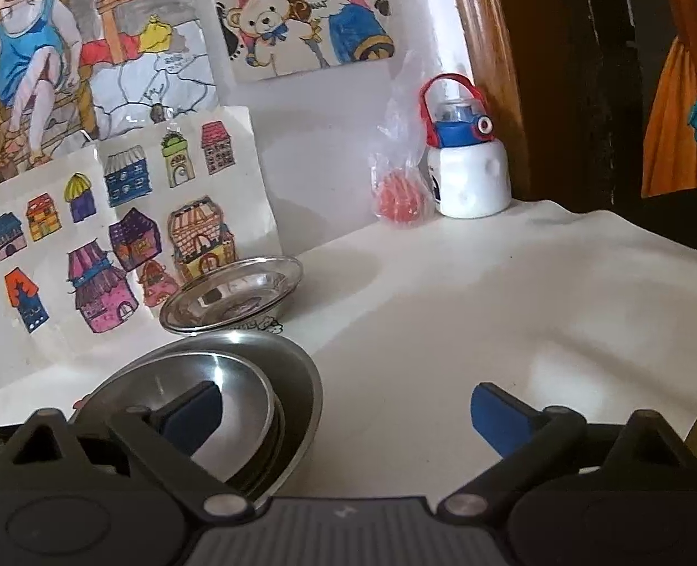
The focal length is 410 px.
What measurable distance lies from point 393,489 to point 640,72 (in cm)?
84.8

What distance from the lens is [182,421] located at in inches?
3.92

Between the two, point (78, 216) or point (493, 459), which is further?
point (78, 216)

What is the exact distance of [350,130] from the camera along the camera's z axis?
0.564 meters

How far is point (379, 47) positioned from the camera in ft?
1.792

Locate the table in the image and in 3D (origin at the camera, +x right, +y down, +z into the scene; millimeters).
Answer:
(508,300), at (146, 16, 355)

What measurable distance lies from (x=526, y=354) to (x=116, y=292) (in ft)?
1.512

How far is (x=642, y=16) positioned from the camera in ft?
1.712

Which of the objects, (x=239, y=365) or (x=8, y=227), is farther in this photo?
(x=8, y=227)

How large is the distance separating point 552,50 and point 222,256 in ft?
1.996

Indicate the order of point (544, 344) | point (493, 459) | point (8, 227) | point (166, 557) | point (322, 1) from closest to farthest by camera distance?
point (166, 557), point (493, 459), point (544, 344), point (8, 227), point (322, 1)

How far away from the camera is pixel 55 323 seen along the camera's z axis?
421 millimetres

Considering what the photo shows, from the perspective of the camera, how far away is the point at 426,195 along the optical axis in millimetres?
550

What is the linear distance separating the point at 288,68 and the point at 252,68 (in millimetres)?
51

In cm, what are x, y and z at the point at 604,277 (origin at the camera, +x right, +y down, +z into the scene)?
(24.9, -0.6, 34.4)

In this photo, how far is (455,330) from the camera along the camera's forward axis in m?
0.335

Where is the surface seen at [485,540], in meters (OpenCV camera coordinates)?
(0.019, 0.036, 0.046)

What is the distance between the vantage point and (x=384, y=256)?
1.648ft
